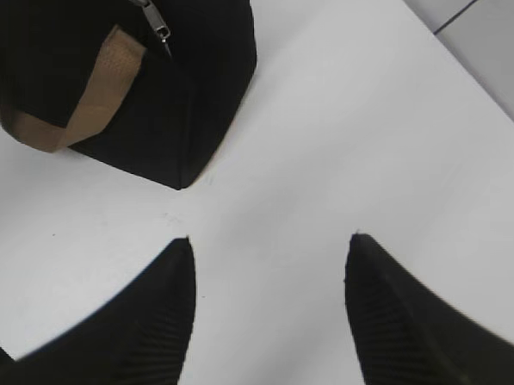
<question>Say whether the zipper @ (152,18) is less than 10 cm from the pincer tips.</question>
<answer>no</answer>
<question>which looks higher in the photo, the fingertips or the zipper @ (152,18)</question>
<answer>the zipper @ (152,18)</answer>
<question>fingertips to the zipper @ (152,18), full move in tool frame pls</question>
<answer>7.2 cm left, 5.7 cm up, 18.7 cm forward</answer>
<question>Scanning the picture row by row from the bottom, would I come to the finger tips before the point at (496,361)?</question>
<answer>no</answer>
